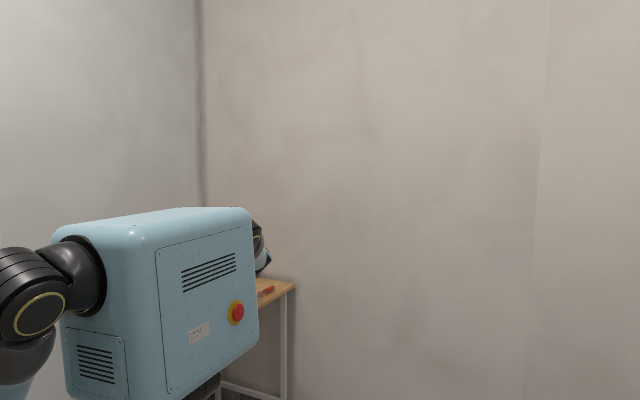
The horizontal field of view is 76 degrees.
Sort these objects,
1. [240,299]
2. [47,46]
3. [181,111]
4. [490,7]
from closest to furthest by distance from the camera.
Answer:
1. [240,299]
2. [47,46]
3. [490,7]
4. [181,111]

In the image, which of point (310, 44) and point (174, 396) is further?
point (310, 44)

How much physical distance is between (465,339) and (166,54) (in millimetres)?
1813

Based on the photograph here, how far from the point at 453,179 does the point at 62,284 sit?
55.30 inches

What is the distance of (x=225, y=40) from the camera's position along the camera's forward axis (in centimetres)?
201.9

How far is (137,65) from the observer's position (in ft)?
5.642

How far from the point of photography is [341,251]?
186.6cm

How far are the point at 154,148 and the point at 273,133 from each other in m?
0.543

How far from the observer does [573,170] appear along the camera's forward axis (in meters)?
1.450

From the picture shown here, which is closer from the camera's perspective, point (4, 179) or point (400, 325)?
point (4, 179)

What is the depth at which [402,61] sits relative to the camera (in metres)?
1.665

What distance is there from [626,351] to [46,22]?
228.3 centimetres

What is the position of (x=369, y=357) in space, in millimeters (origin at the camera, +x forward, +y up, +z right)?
(1860, -719, 226)

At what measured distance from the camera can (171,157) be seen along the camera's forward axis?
1943 millimetres

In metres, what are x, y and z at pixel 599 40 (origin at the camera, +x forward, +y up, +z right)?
(1.381, 0.541, 0.948)

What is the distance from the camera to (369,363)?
6.112 feet

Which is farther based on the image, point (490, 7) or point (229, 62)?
point (229, 62)

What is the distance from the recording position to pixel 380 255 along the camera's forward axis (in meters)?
1.789

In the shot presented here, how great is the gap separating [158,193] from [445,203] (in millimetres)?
1271

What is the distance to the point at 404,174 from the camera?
5.604 ft

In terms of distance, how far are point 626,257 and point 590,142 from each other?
0.417 metres

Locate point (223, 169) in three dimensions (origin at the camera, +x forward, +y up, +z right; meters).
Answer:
(2.103, 0.158, -0.498)

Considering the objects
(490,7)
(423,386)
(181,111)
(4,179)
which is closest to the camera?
(4,179)
